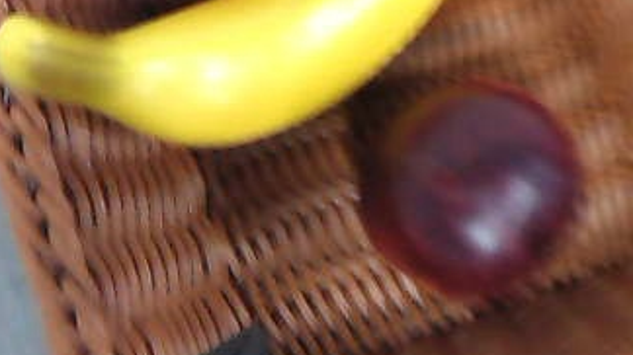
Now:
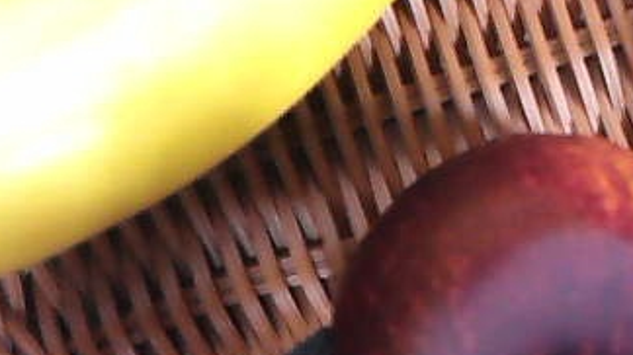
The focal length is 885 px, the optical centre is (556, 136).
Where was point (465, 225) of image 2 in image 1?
[451, 108]
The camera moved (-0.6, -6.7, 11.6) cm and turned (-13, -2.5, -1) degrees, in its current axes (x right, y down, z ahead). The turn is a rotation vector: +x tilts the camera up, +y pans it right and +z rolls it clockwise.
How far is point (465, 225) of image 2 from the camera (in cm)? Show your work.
In image 1: (451, 108)
Lens distortion: small
Without the rotation = (451, 108) rotated by (13, 2.5, 1) degrees = (490, -99)
Shift in y = -99 − 225 = -324 px
Pixels from centre = -99 − 136 = -235 px
Depth = (focal length × move down − pixels from centre × move ahead) ÷ shift = (885 × (-6.7) − (-235) × 11.6) ÷ (-324) = (-5929.5 − (-2726)) ÷ (-324) = -3203.5 ÷ (-324) = 9.9 cm
